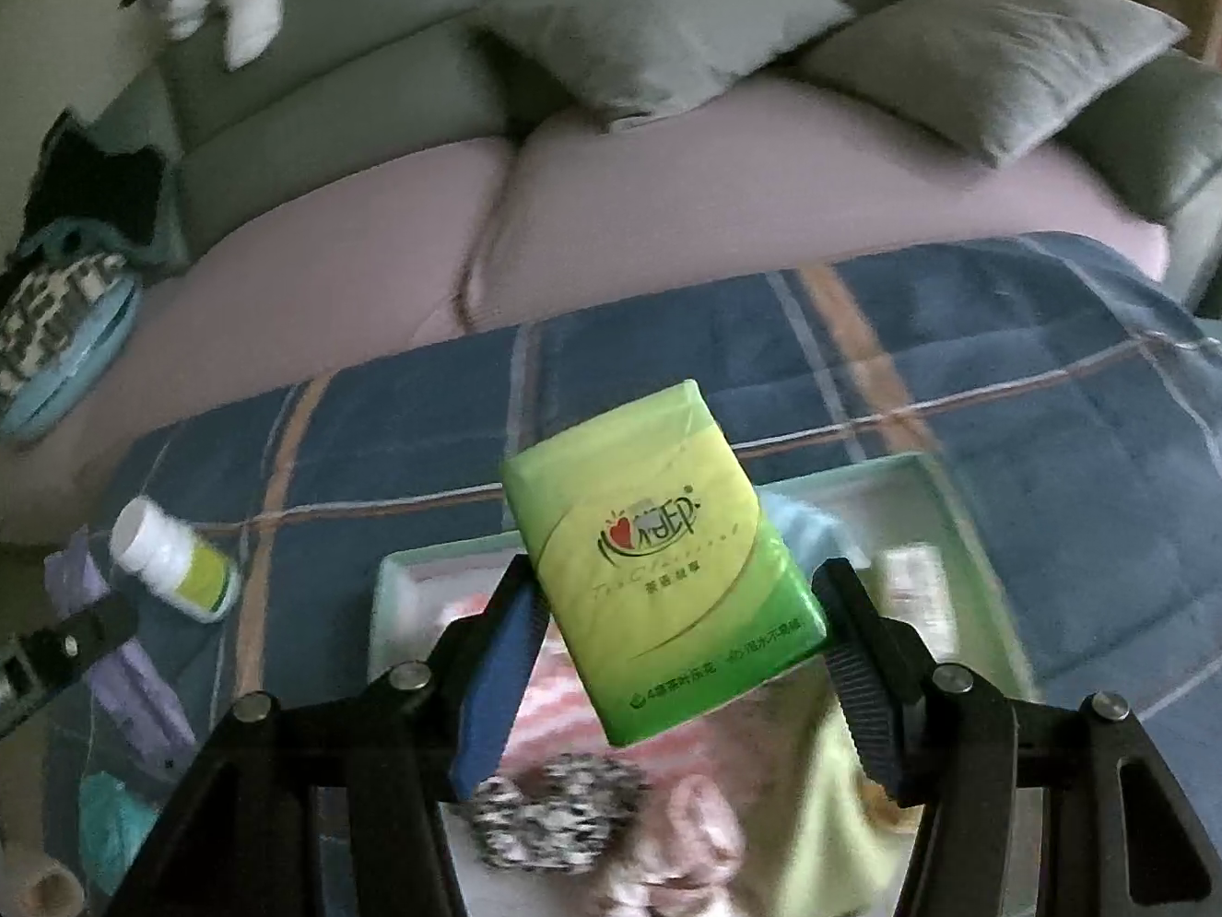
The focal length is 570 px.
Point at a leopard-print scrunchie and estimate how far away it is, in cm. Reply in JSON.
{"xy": [555, 810], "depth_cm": 17.5}
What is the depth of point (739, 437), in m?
0.328
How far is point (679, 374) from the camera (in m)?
0.368
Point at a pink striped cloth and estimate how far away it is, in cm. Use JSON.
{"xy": [555, 709], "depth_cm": 21.3}
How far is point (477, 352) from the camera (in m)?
0.419
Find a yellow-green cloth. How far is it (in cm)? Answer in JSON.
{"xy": [813, 828], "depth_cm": 17.3}
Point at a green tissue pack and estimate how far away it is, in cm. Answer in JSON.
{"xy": [665, 561], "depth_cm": 10.1}
